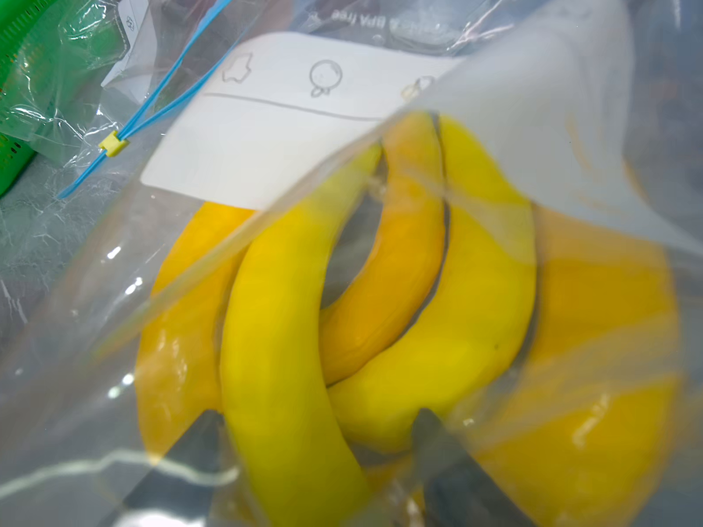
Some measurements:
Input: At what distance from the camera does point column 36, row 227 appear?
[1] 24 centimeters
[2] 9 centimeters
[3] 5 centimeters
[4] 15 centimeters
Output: 1
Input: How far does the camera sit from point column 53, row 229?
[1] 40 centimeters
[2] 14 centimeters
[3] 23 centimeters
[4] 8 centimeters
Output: 3
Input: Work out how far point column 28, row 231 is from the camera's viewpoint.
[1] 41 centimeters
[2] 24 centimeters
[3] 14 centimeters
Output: 2
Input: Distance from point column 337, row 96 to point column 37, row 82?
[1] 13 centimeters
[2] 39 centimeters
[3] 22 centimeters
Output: 2
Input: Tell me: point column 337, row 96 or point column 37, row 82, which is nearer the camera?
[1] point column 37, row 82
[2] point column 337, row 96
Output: 2
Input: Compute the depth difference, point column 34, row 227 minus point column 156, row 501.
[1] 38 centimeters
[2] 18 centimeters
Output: 2
